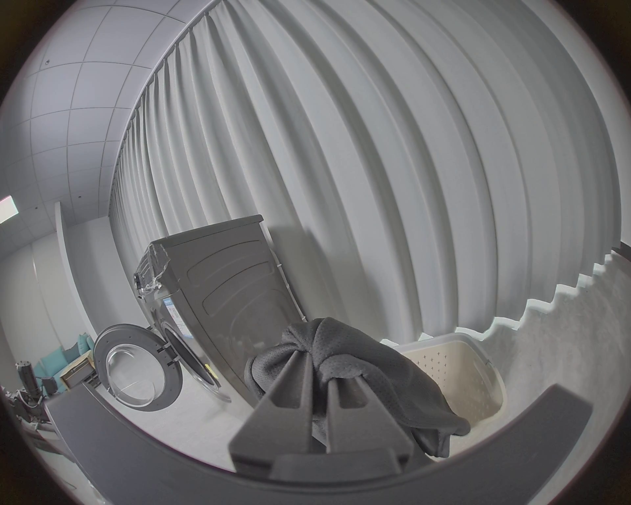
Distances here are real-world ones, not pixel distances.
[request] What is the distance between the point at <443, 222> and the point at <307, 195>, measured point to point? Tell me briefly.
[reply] Best guess: 53.6 cm.
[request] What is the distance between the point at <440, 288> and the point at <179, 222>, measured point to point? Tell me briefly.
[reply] Best guess: 161.5 cm.
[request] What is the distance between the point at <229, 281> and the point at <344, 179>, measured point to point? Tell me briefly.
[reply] Best guess: 55.0 cm.
